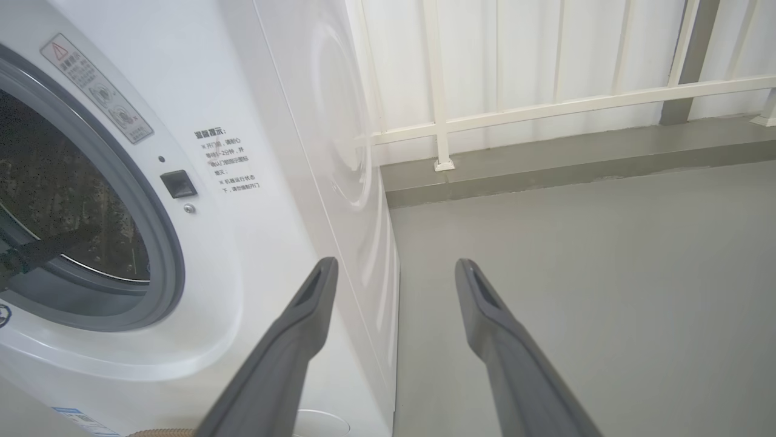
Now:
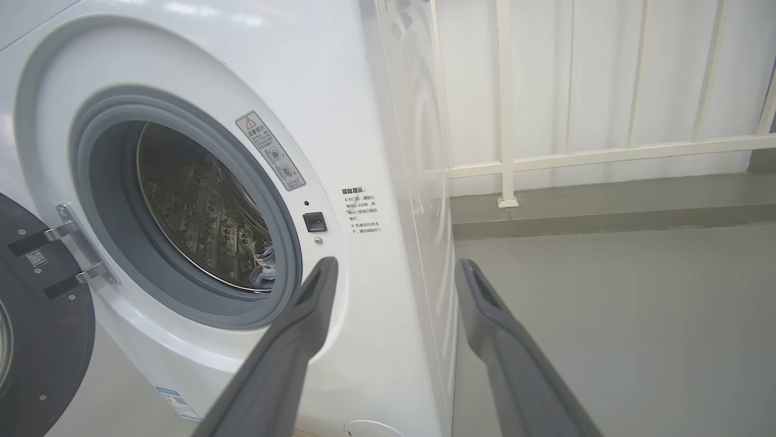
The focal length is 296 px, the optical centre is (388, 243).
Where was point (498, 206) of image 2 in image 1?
[434, 170]
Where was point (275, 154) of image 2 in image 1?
[104, 93]
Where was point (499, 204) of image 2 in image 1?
[436, 167]
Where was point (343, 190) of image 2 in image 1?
[197, 134]
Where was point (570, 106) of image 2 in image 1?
[498, 62]
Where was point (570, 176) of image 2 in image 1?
[503, 136]
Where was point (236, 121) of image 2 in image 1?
[41, 50]
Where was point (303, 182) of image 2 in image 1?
[150, 130]
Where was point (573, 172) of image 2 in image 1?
[505, 132]
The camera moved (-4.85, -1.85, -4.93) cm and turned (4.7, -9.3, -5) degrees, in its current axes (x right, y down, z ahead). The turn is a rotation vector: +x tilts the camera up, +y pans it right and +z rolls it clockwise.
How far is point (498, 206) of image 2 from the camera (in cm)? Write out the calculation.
Same point in image 1: (434, 170)
Lens distortion: small
Corrected for the turn = (434, 170) rotated by (-4.7, 9.3, 5) degrees = (489, 199)
Parallax in x = 489 − 498 = -9 px, too small to triangulate
Depth by eye ≈ 116.9 cm
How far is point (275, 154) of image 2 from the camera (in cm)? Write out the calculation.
Same point in image 1: (104, 93)
Lens distortion: too large to triangulate
Depth by eye ≈ 29.0 cm
